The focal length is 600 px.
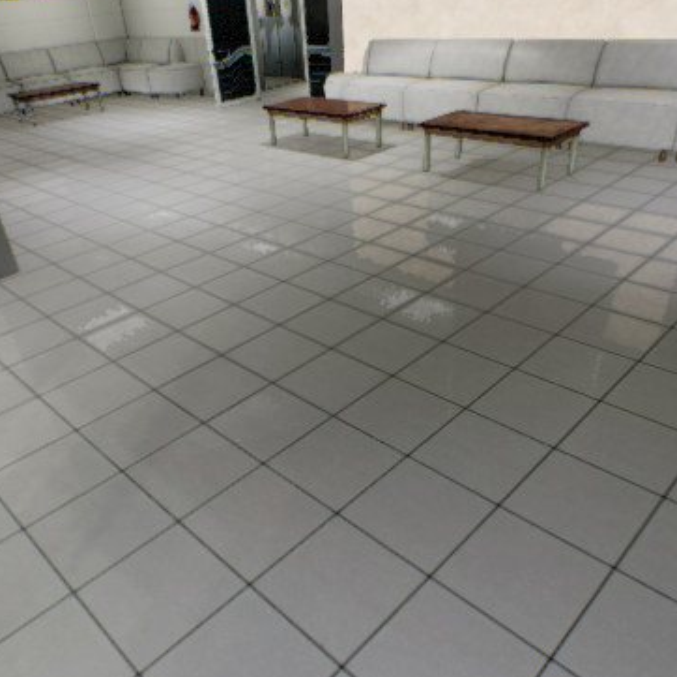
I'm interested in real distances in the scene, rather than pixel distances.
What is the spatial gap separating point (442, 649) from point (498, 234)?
13.1ft

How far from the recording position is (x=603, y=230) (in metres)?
5.27

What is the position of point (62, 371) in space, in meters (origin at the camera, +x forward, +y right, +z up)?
(3.76, -1.77, -0.22)

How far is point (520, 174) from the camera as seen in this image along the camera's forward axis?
6835 millimetres

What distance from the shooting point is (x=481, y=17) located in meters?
8.56

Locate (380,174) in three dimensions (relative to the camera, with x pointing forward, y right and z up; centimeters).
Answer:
(718, 48, 190)

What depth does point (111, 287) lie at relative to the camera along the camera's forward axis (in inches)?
191

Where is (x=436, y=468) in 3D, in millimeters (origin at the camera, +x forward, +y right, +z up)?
(2824, 461, -622)

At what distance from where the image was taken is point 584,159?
23.6 ft

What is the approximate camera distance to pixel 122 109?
12.6 m

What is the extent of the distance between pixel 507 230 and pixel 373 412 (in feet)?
9.41

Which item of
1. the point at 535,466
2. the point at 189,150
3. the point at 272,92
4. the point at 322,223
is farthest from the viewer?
the point at 272,92

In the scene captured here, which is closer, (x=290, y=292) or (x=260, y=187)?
(x=290, y=292)

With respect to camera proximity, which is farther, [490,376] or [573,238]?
[573,238]

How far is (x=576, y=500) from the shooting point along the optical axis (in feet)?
8.56

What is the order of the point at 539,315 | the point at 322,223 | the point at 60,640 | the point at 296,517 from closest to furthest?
the point at 60,640 → the point at 296,517 → the point at 539,315 → the point at 322,223

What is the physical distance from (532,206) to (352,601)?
185 inches

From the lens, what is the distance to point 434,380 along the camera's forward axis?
11.3 feet

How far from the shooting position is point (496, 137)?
6404 mm

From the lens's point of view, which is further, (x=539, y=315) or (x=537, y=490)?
(x=539, y=315)

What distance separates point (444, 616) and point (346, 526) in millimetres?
564

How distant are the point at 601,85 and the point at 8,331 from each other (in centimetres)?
711

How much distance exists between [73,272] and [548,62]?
250 inches
